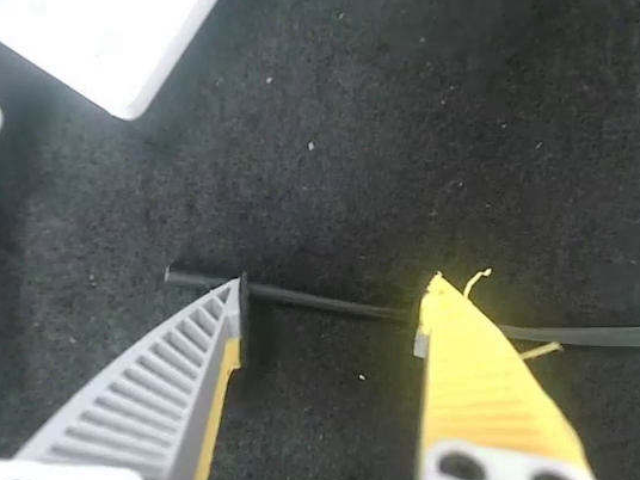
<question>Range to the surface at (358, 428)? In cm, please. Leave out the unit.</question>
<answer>13.6</answer>
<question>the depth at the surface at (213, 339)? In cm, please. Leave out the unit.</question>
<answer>10.4</answer>
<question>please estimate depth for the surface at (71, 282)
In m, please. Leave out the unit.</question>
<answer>0.121</answer>
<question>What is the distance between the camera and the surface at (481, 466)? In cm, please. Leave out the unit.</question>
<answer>7.7</answer>
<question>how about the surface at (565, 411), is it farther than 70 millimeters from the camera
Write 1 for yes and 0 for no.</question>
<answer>1</answer>
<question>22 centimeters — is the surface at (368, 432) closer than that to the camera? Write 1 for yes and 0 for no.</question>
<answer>1</answer>
